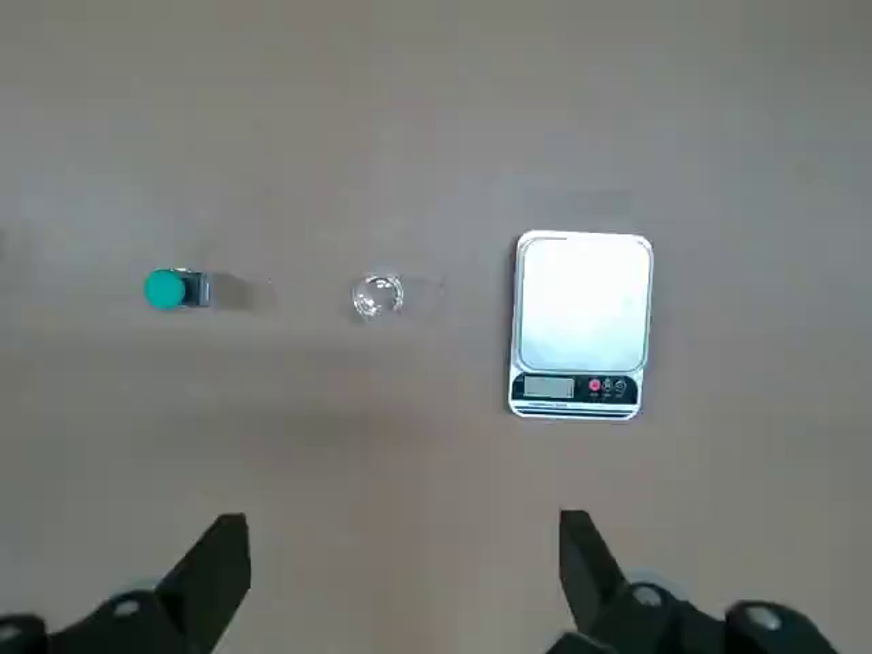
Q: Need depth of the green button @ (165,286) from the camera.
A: 50.8 cm.
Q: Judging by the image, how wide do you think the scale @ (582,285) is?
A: 14.4 cm.
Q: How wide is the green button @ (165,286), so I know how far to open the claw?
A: 3.8 cm.
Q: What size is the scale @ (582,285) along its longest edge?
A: 20.2 cm.
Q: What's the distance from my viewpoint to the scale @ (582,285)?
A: 55.6 cm.
